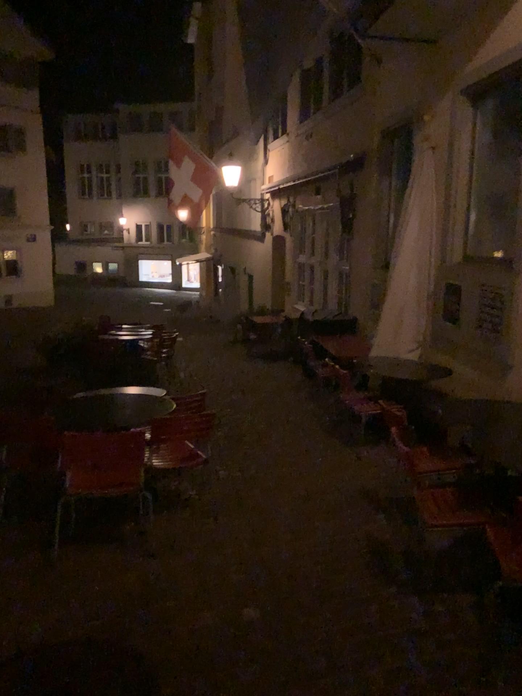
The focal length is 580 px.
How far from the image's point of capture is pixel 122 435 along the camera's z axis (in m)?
3.24

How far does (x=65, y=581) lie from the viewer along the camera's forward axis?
9.80ft

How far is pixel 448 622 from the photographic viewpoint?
2.61m

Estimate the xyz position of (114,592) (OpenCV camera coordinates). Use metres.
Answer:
(-0.73, 1.27, 2.90)

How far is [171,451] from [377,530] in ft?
4.52

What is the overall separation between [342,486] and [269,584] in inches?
57.9

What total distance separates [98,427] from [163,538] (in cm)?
79

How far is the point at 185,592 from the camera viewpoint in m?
2.91

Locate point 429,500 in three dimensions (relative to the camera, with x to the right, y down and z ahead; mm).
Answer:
(864, 814, 2943)

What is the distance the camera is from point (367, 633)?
2.56 metres

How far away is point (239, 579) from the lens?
10.0 feet

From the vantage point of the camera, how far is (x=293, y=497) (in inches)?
164

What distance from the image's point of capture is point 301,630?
261cm

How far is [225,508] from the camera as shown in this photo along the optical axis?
401cm

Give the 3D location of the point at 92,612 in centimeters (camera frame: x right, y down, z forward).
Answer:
(-79, 128, 273)
